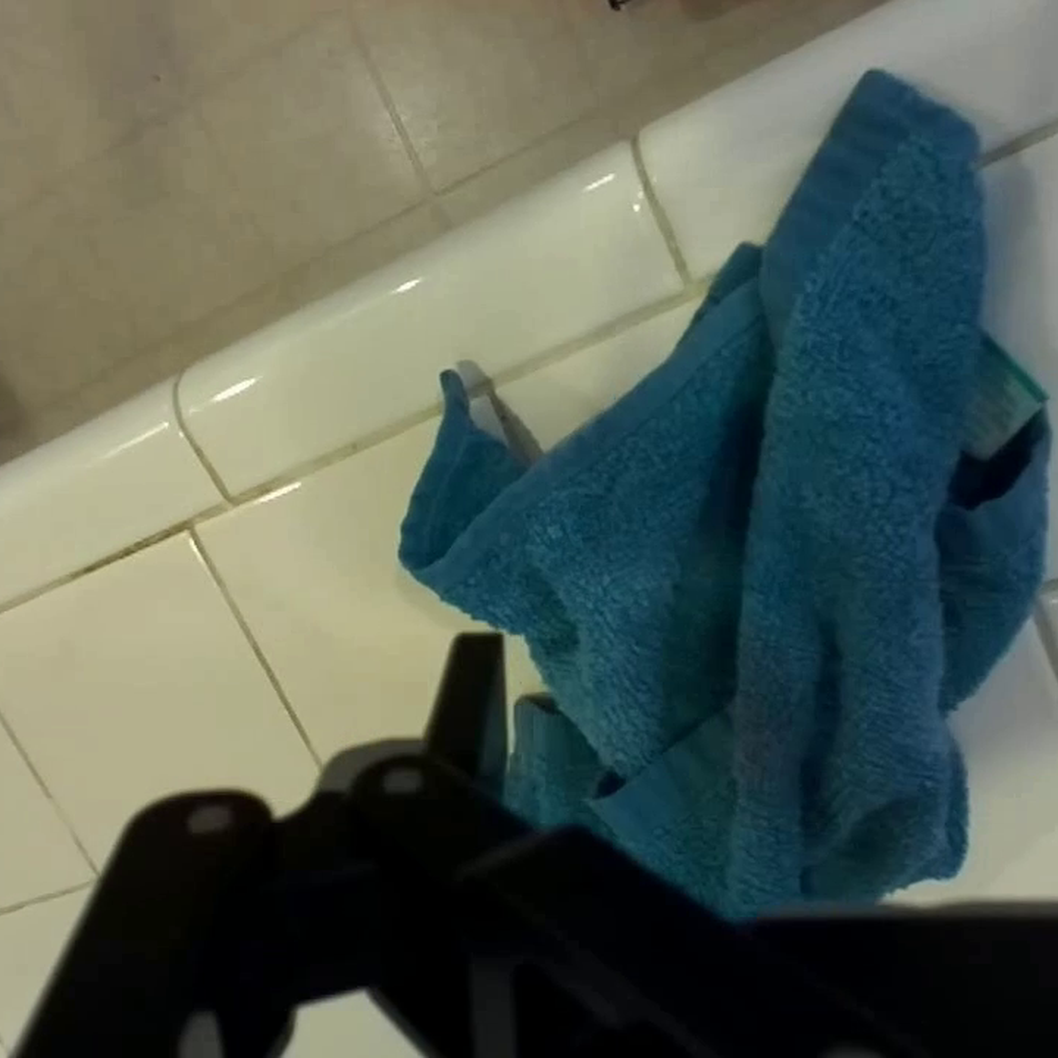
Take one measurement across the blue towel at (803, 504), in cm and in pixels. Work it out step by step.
Actual size: about 15.0 cm
Edges: (441, 600), (1051, 439)
Apparent size = sqrt((1051 - 441)^2 + (600 - 439)^2) = 631 px
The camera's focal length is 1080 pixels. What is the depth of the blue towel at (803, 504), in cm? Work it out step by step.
Distance = focal length * actual size / apparent size = 1080 * 15.0 / 631 = 25.7 cm
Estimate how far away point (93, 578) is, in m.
0.36
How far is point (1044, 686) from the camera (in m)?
0.29
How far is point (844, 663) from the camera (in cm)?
24.3
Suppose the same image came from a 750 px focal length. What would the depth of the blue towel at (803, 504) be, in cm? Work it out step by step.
Distance = focal length * actual size / apparent size = 750 * 15.0 / 631 = 17.8 cm
